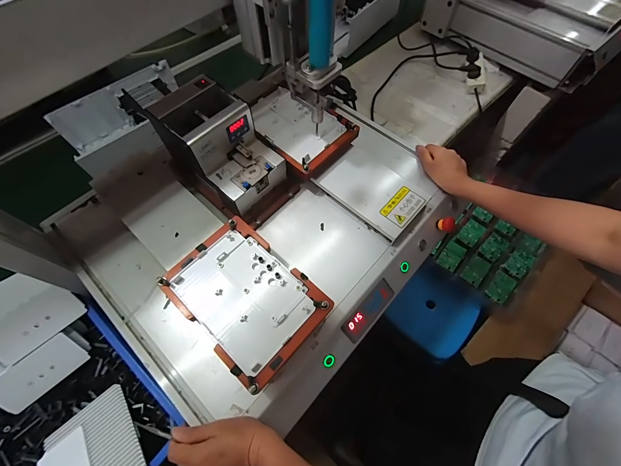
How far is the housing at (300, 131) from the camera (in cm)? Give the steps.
Endpoints: (259, 100), (326, 147)
Actual span ≈ 16.8 cm
Span in the image = √((326 - 259)² + (147 - 100)²) = 82 px
Focal length ≈ 280 px
Depth = focal length × actual span / span in the image = 280 × 16.8 / 82 = 57.4 cm
